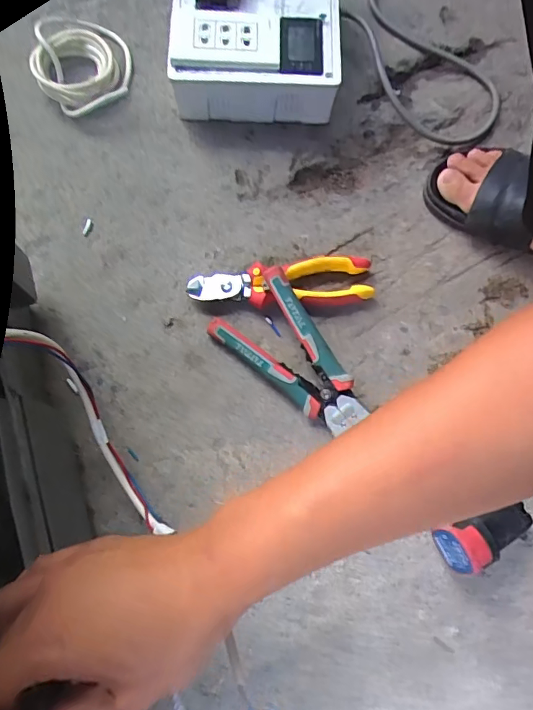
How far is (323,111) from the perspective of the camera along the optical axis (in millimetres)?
600

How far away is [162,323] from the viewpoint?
1.813 ft

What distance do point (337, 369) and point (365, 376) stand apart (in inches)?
2.01

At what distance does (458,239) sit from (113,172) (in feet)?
1.40

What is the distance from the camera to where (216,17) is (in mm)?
562

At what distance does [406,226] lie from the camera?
0.59 metres

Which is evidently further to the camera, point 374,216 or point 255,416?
point 374,216

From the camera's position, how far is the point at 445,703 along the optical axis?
1.546 ft

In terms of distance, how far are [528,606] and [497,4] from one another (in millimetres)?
801

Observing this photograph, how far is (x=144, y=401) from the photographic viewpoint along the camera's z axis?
52.8 centimetres

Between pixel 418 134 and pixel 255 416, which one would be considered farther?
pixel 418 134

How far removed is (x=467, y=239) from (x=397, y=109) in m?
0.19

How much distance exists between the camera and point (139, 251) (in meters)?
0.57

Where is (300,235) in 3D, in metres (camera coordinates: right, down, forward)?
(0.041, -0.143, 0.585)

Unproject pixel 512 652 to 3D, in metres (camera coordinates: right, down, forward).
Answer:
(0.243, 0.293, 0.483)

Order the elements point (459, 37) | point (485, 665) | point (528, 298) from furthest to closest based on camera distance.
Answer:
point (459, 37)
point (528, 298)
point (485, 665)

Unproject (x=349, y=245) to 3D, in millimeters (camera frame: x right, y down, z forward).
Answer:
(98, -128, 575)

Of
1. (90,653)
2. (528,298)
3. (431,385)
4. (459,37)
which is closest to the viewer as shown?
(90,653)

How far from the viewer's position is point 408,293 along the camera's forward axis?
571 mm

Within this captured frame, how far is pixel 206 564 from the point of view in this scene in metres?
0.26

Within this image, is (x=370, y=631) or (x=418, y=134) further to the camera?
(x=418, y=134)

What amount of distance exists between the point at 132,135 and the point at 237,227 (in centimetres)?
18.3

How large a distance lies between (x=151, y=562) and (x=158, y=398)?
0.28m
